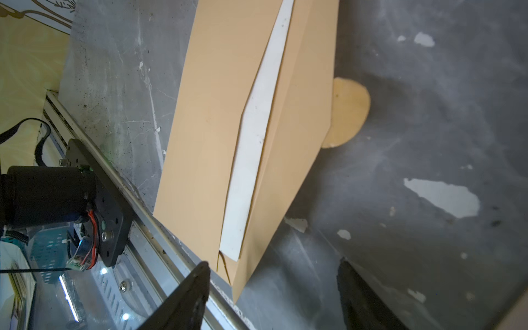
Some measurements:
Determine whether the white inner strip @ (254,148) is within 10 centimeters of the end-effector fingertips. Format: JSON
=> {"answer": true}
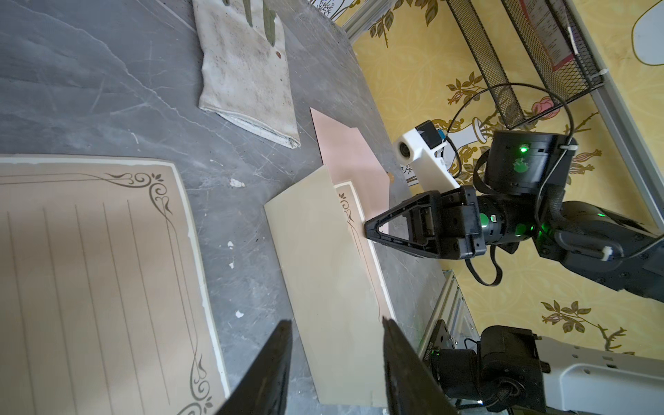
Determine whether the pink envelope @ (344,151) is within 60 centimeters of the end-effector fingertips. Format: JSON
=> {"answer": true}
